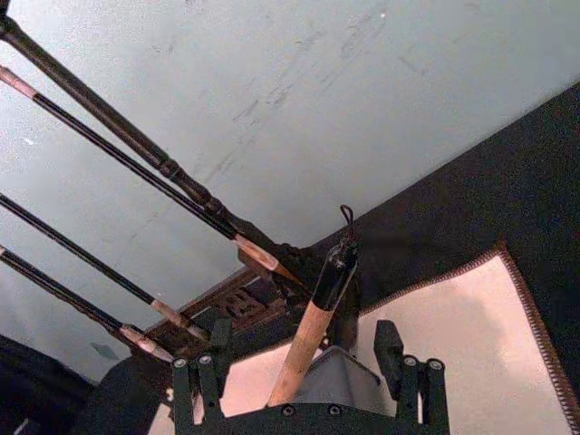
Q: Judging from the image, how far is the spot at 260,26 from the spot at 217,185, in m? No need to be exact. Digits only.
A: 0.20
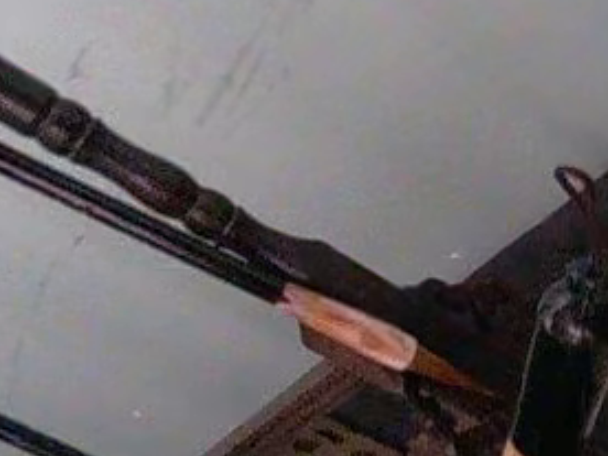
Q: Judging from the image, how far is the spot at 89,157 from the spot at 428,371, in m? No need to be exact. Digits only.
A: 0.10
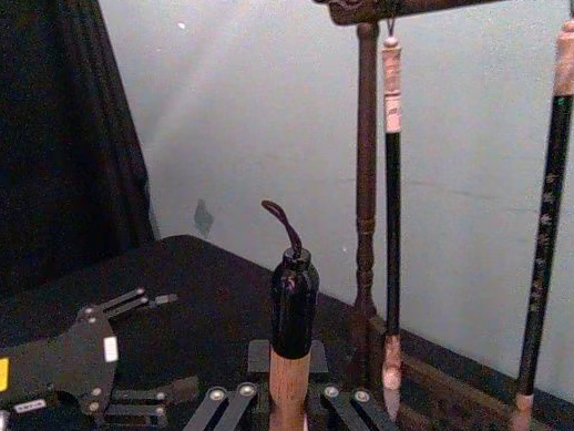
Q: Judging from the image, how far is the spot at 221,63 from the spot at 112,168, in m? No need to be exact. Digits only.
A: 0.37
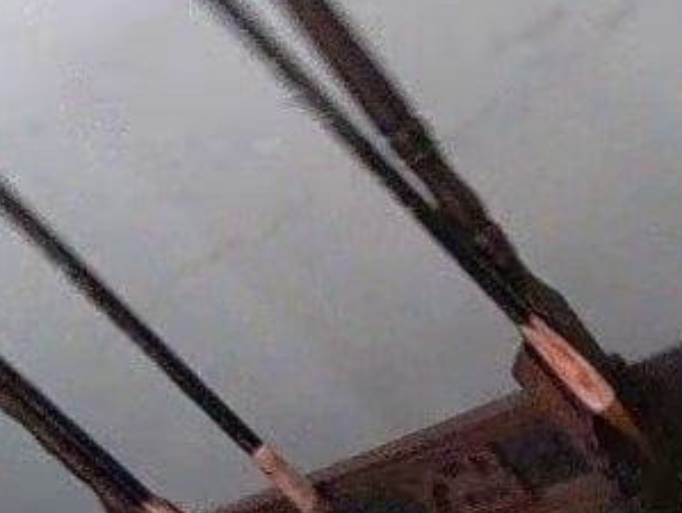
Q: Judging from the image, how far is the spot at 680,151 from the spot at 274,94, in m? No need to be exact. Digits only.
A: 0.20
